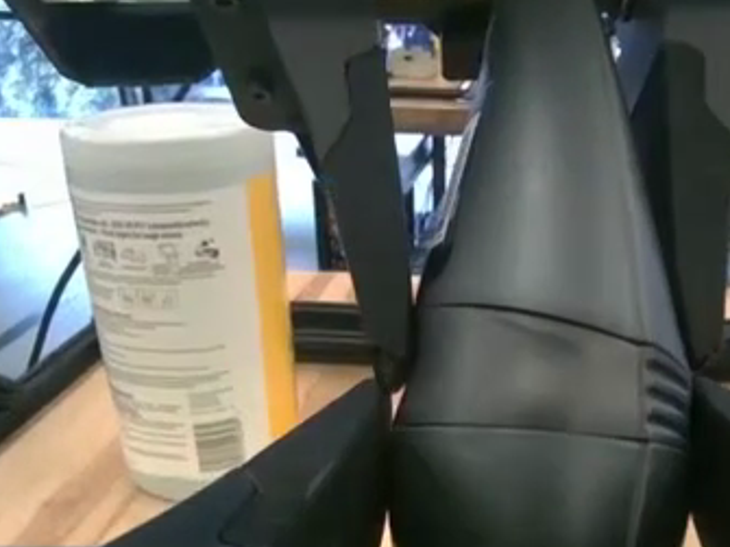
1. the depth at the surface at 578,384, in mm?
84 millimeters
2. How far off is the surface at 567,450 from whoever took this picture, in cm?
8.2 centimeters
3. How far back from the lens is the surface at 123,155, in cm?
35.8 centimeters
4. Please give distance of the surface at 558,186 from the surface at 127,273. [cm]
32.0 centimeters
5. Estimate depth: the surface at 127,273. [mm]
379 millimeters
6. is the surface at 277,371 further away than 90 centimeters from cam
no
